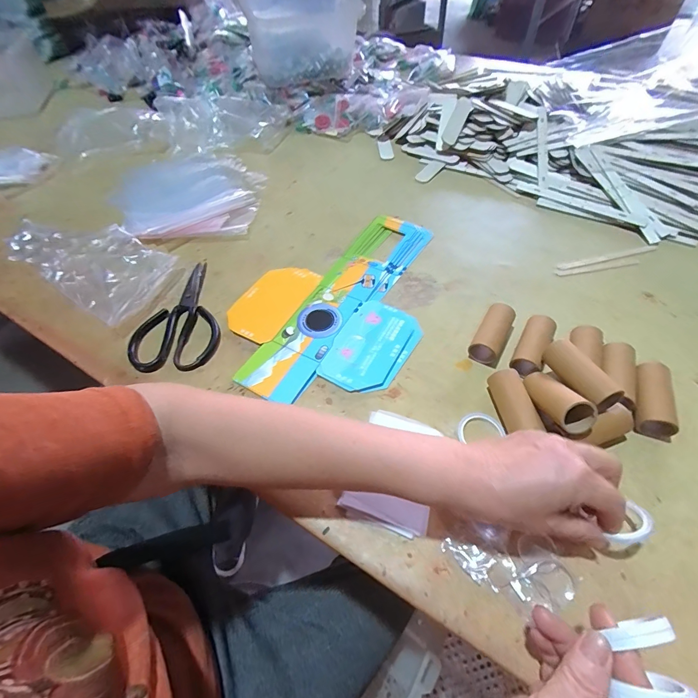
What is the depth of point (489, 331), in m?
0.41
